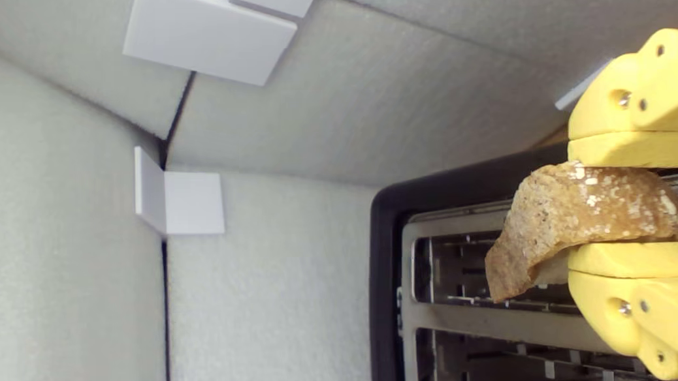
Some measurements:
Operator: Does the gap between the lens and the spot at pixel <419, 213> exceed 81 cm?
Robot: no
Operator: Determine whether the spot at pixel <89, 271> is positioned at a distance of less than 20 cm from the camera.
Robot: no
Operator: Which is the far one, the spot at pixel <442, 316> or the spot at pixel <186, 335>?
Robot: spot at pixel <186, 335>
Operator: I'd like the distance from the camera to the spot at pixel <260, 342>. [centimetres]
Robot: 50.4
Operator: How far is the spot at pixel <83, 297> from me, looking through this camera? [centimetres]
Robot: 35.7
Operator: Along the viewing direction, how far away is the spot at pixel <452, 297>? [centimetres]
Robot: 44.4
